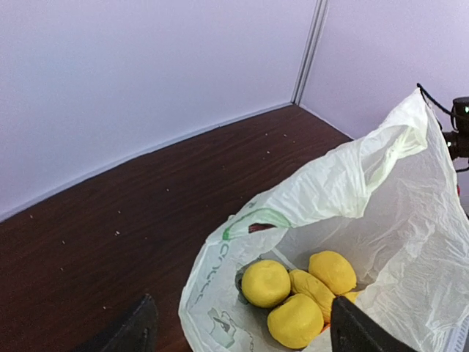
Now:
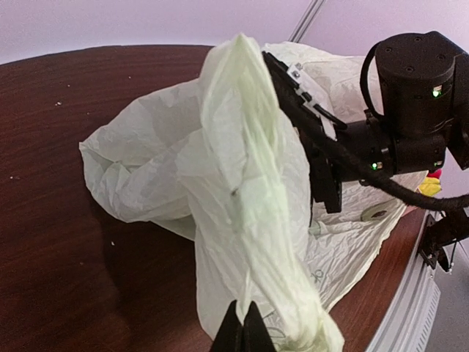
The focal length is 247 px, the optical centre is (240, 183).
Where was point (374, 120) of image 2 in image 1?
moved
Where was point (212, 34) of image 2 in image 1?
[224, 112]
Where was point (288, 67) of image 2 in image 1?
moved
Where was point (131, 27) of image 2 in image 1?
[152, 133]
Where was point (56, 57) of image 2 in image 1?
[96, 181]
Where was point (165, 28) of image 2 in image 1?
[182, 124]
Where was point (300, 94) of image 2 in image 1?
moved
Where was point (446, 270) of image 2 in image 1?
out of view
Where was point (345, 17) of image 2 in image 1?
[341, 54]
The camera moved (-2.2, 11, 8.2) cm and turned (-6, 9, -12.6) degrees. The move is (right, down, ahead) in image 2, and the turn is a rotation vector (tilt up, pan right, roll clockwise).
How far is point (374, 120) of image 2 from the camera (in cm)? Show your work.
In image 1: it moved, so can't triangulate
Depth: about 18.8 cm
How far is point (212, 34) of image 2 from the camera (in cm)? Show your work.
In image 1: (224, 112)
Lens distortion: too large to triangulate
Depth: about 59.0 cm
